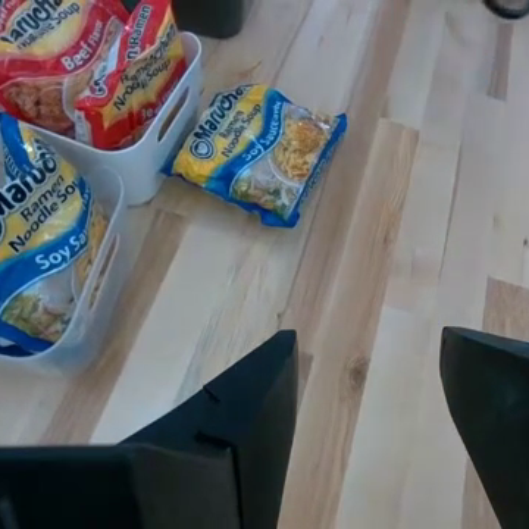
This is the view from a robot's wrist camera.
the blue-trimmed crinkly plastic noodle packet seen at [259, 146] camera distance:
41.0 cm.
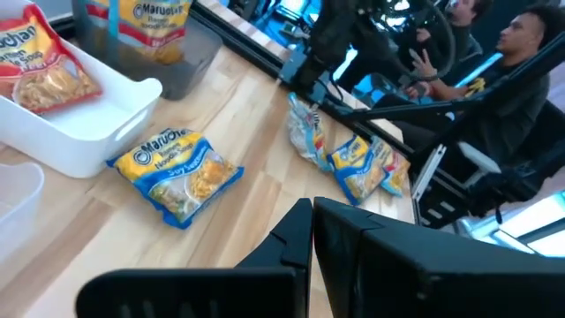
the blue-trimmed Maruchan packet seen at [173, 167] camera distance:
35.8 cm.
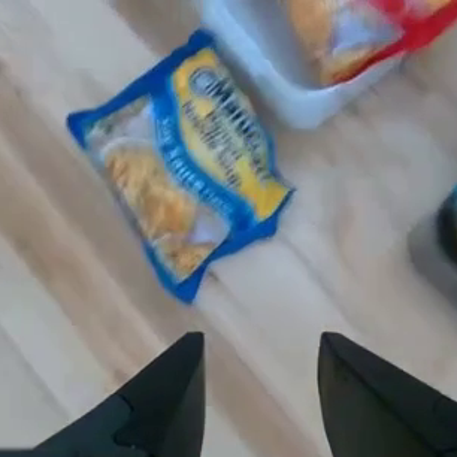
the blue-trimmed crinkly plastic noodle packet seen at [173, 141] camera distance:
32.5 cm.
